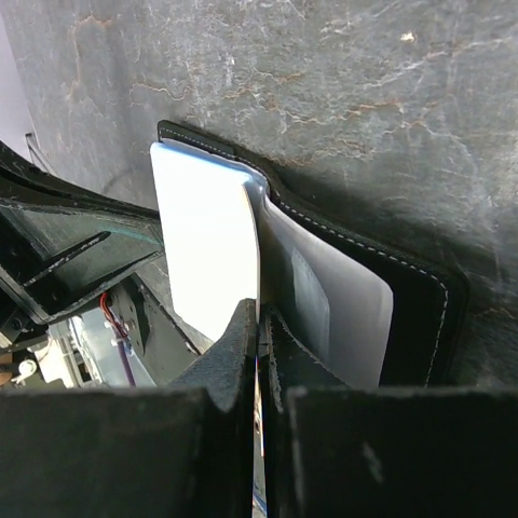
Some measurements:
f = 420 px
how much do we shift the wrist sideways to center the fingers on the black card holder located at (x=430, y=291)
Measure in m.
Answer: Just about 0.041 meters right.
